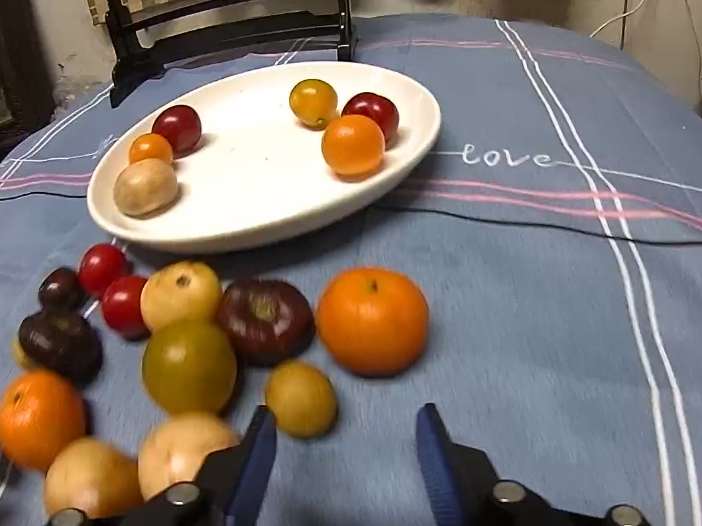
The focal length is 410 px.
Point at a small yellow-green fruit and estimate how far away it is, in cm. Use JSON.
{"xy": [300, 397], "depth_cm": 13.9}
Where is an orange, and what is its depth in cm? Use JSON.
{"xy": [372, 320], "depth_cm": 14.7}
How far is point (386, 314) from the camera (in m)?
0.15
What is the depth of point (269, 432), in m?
0.11
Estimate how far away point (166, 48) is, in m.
0.47
